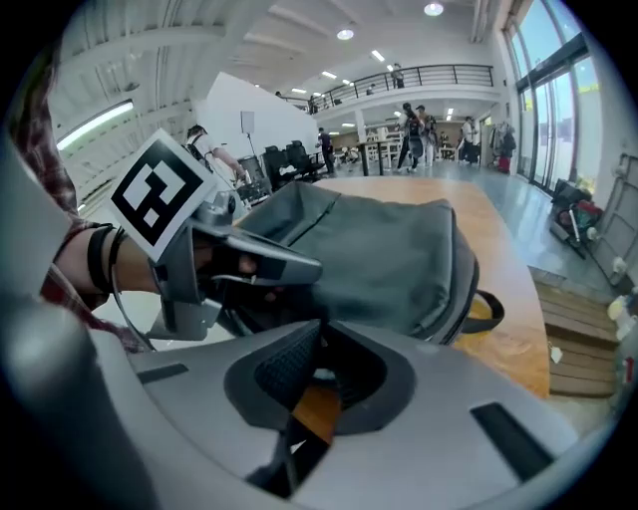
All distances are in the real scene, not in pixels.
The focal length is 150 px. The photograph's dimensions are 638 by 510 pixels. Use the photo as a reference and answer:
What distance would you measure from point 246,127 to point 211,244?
10.698ft

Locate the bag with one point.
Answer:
(379,260)

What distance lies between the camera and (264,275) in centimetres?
12.9

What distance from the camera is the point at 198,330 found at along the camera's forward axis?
0.369ft

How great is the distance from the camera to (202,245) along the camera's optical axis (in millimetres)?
111

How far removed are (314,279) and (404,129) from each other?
12.298ft

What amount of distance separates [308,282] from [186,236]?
0.123 metres

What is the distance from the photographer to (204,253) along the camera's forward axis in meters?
0.113

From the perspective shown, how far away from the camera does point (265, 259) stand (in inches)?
4.99

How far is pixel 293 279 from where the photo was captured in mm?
147

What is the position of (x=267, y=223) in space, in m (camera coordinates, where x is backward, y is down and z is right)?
(-0.323, -0.057, -0.125)

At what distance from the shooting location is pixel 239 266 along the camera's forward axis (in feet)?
0.407

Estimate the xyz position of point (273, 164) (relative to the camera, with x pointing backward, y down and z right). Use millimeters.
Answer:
(-3055, -1910, -1128)

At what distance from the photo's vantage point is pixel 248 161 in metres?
2.729
